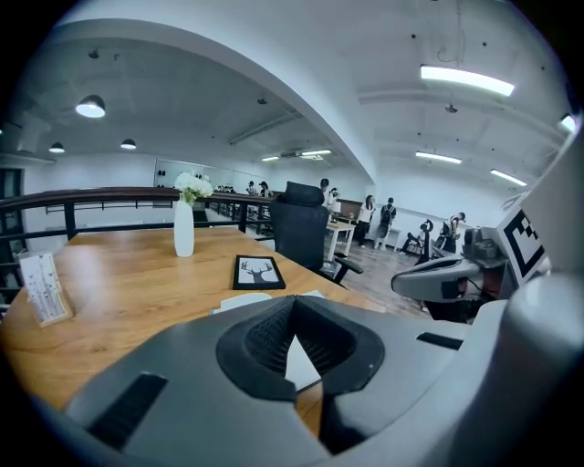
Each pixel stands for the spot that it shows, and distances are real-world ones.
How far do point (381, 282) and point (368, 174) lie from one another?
9.956 feet

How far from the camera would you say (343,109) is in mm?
1853

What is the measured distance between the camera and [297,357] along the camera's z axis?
0.20 meters

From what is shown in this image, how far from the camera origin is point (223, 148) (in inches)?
204.74

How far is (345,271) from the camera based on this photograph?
3.294 ft

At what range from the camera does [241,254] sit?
1.901 ft

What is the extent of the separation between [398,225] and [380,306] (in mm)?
5043

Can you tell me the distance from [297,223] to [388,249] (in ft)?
15.41

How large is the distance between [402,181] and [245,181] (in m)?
6.48

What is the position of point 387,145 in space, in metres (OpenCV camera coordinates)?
(3.028, -2.756, 3.496)

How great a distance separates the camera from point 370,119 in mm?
2636

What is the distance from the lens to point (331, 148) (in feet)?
15.15

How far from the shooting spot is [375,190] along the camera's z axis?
177.00 inches

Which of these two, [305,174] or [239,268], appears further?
[305,174]

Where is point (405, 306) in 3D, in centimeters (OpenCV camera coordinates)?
(150.0, 100.9, 139.8)

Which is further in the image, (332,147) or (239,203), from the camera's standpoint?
(332,147)

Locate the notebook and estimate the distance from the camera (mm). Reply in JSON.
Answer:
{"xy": [240, 300], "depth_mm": 300}

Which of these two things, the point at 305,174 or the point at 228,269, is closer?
the point at 228,269
